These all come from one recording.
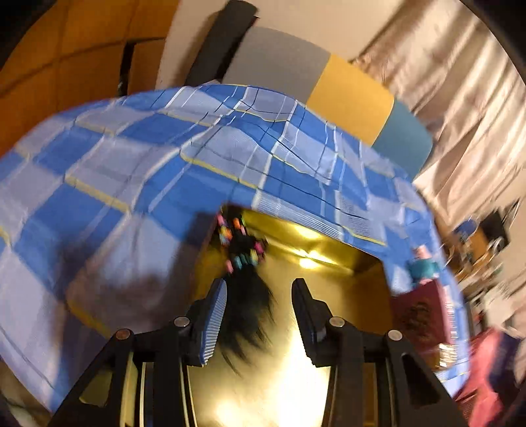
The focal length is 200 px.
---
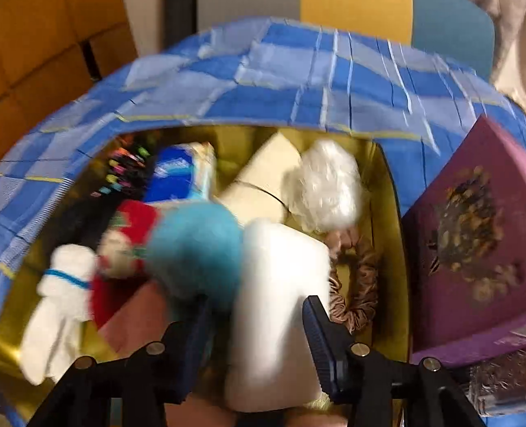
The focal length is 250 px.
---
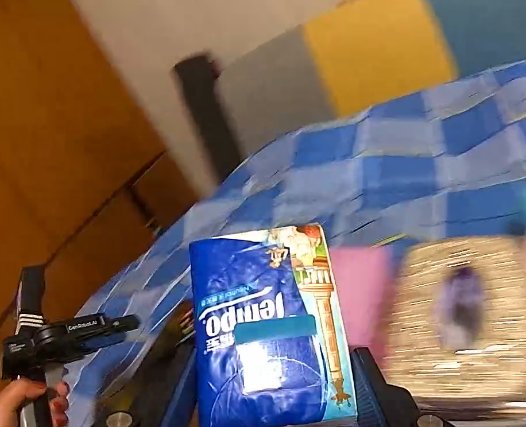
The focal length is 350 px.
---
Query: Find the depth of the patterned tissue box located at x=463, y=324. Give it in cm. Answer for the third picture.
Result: Approximately 20.3 cm
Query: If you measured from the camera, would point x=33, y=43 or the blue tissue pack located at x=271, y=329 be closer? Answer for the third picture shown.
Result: The blue tissue pack located at x=271, y=329
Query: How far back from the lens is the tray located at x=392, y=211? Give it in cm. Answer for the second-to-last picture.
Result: Approximately 15.2 cm
